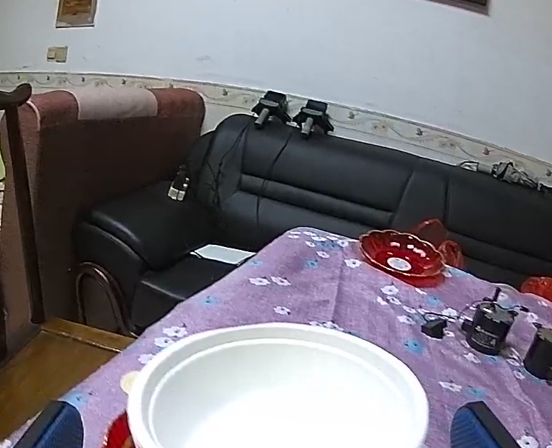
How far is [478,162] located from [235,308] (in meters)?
1.543

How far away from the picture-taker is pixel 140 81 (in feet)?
6.979

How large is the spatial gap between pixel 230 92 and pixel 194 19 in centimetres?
42.8

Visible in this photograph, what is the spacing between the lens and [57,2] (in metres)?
2.175

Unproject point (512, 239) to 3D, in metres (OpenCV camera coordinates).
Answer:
(0.895, 0.038, 1.509)

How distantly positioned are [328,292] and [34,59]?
255.0 centimetres

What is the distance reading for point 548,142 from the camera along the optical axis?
1610 mm

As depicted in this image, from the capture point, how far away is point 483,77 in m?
1.644

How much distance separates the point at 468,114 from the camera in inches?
67.05

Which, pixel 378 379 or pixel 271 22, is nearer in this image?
pixel 378 379

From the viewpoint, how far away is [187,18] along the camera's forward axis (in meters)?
1.975

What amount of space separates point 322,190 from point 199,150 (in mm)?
554

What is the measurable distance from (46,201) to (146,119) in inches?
20.65

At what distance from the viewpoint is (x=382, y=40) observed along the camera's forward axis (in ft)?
5.718

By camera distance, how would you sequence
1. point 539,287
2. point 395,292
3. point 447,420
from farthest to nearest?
point 539,287 > point 395,292 > point 447,420

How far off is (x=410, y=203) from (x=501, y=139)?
0.545 metres

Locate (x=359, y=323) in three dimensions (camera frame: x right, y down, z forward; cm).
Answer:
(11.4, 13.2, 58.2)

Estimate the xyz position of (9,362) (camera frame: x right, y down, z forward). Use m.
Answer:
(-0.525, 0.259, 0.726)

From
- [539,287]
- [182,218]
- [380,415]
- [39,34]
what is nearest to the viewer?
[380,415]

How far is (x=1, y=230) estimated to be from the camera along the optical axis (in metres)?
1.288

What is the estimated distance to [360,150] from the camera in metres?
1.717

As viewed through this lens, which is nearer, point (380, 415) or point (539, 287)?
point (380, 415)

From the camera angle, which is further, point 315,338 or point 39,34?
point 39,34
